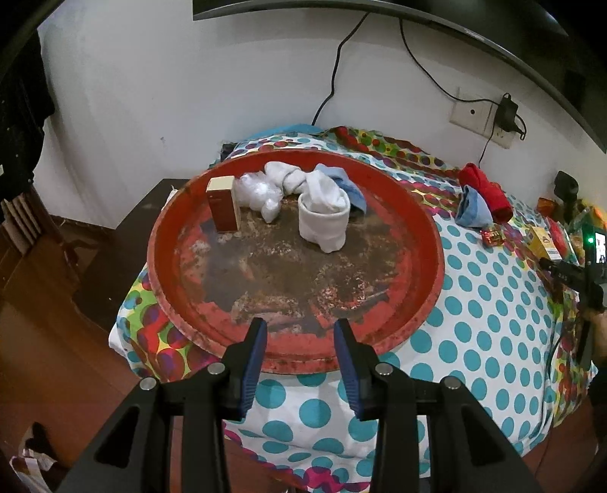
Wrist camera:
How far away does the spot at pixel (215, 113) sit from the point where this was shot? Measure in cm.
Its depth is about 45.8 centimetres.
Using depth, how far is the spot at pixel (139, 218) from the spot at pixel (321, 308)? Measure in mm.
roughly 566 millimetres
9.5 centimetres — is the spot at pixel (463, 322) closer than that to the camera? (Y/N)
N
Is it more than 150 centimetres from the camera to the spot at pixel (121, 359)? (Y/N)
N
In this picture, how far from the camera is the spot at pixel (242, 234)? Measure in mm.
Roughly 269 millimetres.
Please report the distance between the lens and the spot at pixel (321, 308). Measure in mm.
Looks like 212 millimetres.
